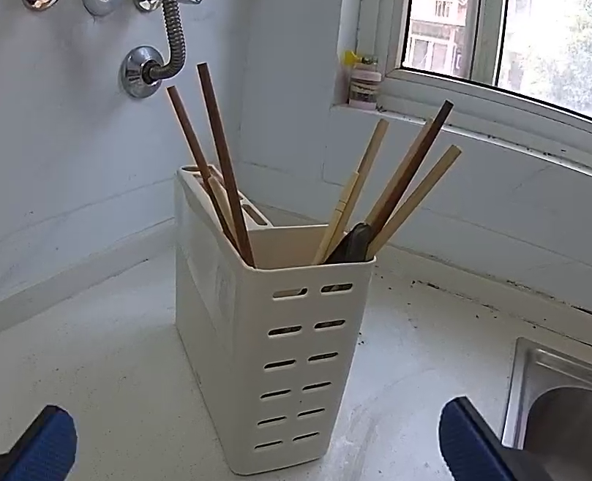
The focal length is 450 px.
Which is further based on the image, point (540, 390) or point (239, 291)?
point (540, 390)

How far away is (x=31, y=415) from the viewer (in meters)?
0.299

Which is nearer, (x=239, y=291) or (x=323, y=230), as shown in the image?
(x=239, y=291)

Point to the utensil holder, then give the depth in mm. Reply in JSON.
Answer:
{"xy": [274, 349], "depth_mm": 243}

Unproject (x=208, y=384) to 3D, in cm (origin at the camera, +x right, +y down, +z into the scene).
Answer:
(-6.6, 10.9, 32.7)

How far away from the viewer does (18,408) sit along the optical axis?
30.2 centimetres

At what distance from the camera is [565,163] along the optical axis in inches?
19.87

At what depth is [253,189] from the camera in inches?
28.54

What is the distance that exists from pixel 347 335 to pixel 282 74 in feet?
1.599

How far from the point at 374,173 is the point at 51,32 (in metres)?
0.446

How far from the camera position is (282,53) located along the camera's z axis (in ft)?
2.063

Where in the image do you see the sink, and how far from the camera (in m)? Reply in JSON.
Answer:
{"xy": [590, 441], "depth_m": 0.432}

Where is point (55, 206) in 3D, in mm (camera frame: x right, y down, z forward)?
(-255, -41, 431)

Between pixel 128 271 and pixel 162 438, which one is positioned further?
pixel 128 271

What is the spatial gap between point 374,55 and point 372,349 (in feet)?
1.426

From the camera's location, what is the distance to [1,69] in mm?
325

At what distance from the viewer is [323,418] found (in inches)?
11.34

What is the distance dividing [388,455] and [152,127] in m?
0.453

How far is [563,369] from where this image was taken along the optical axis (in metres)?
0.463
